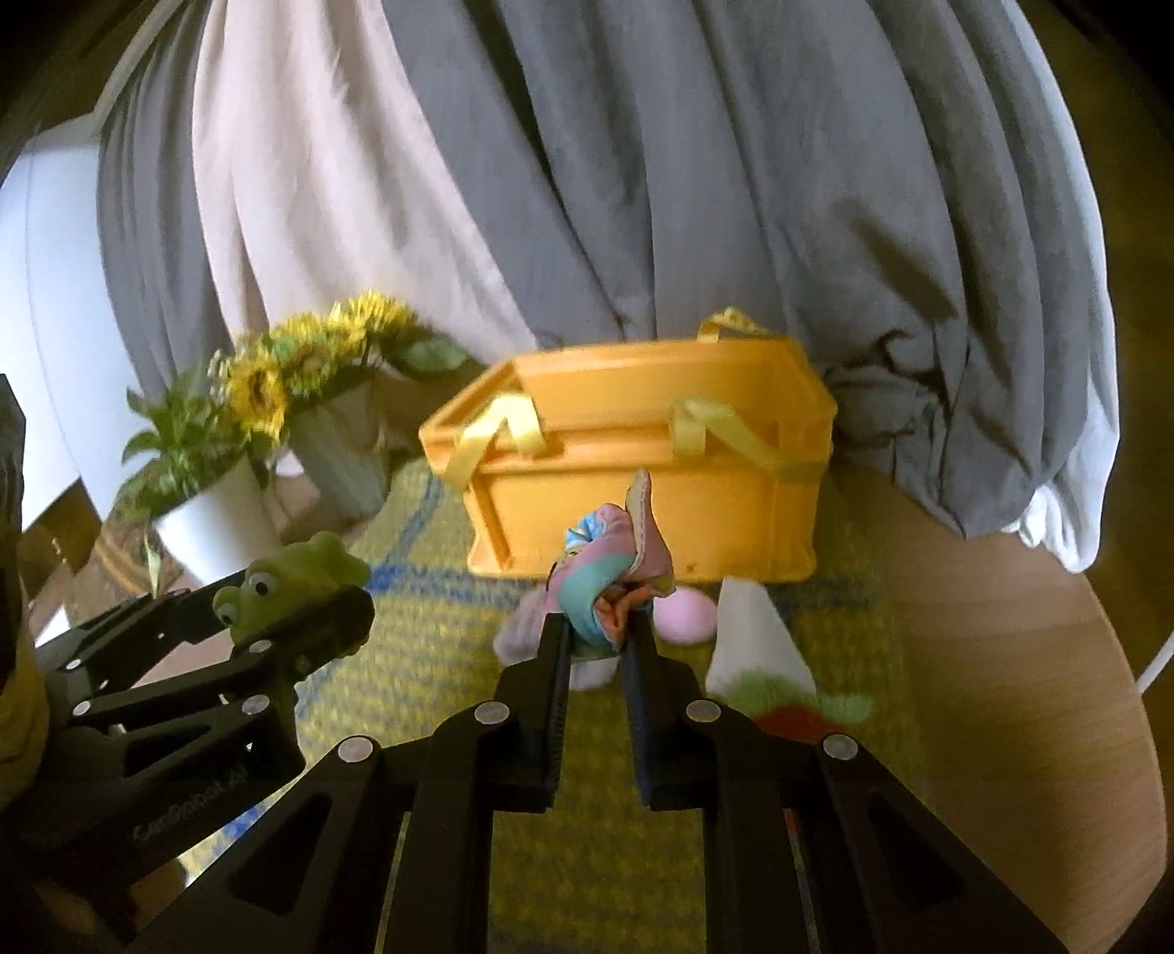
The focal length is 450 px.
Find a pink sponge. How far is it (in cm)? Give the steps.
Pixel: (687, 614)
Endpoints: (684, 586), (684, 644)
Apparent size = 644 - 586 = 58 px
Physical size ~ 4.0 cm
Distance from the camera = focal length * physical size / apparent size = 450 * 4.0 / 58 = 31.0 cm
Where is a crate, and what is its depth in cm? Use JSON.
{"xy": [727, 518], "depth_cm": 31.5}
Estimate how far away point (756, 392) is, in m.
0.413
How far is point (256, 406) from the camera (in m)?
0.375
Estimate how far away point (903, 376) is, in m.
0.407
